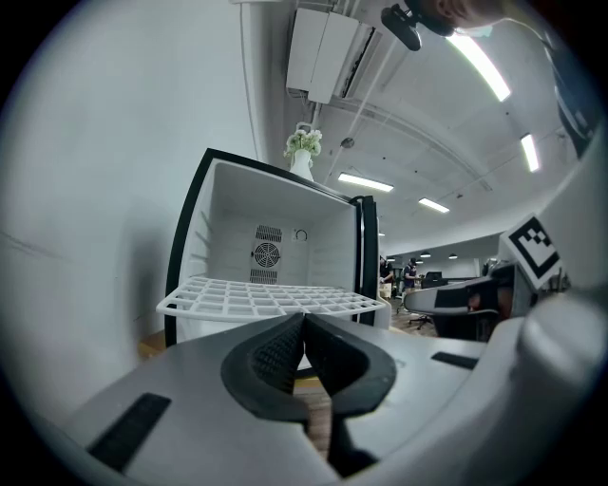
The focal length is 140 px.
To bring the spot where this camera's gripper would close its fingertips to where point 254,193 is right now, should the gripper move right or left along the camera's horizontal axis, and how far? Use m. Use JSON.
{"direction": "left", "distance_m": 0.133}

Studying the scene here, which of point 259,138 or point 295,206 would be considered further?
point 259,138

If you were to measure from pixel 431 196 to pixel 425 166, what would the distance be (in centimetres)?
157.9

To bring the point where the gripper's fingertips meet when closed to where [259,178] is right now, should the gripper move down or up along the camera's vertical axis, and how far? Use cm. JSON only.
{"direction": "up", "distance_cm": 19.2}

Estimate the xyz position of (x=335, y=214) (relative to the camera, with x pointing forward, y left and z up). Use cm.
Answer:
(42.8, -9.6, 8.8)

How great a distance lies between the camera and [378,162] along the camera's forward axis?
3023mm

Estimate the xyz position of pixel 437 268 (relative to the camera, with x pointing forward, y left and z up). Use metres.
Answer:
(3.967, -4.694, -0.897)

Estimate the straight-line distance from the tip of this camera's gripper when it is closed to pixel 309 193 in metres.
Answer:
0.284

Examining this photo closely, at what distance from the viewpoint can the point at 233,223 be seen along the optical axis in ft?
1.349

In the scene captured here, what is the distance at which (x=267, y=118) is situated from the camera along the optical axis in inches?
56.11

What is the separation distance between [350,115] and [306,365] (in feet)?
10.423

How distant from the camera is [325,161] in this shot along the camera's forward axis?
3.257 meters

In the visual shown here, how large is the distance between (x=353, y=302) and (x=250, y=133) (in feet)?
4.814

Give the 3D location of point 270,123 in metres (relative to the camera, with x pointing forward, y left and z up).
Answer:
(1.638, 0.478, 1.666)

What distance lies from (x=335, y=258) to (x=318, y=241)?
0.107 meters

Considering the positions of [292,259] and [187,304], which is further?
[292,259]

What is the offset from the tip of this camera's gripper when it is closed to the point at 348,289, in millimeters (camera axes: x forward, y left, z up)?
(249, -107, -68)

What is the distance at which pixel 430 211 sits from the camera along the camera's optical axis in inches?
160.65

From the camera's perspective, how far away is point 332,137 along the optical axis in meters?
2.534

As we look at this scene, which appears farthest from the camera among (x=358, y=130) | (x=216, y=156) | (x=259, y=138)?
(x=358, y=130)

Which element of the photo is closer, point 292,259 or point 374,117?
point 292,259

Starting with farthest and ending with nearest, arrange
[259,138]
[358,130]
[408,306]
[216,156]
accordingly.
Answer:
[358,130]
[259,138]
[216,156]
[408,306]

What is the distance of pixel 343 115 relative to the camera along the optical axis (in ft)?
6.604

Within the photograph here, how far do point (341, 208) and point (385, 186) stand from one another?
120.28 inches

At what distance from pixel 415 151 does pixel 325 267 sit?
3738 millimetres

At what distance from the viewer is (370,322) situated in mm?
303

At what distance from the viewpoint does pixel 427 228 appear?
13.620ft
